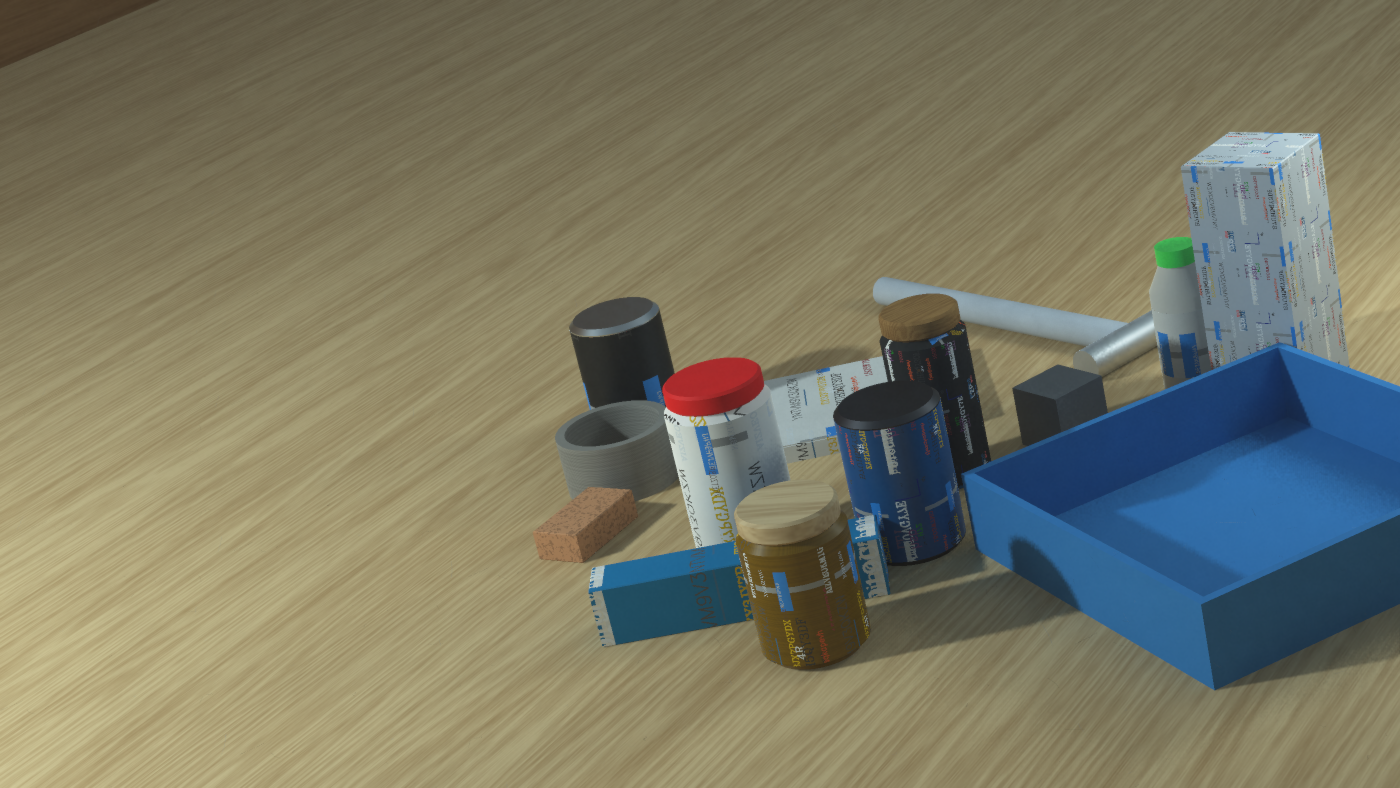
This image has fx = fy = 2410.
Q1. Checking: how far is the block at 1057,402 from the box at 1264,246? Report lengths in meters.
A1. ~0.18 m.

Q2. Compute the norm of the vector from the jar at 940,364 to the point at 859,290. Report lengths in meters.
A2. ~0.48 m.

Q3. Which object, the point at 809,352 or the jar at 940,364, has more distance to the camera?
A3. The point at 809,352.

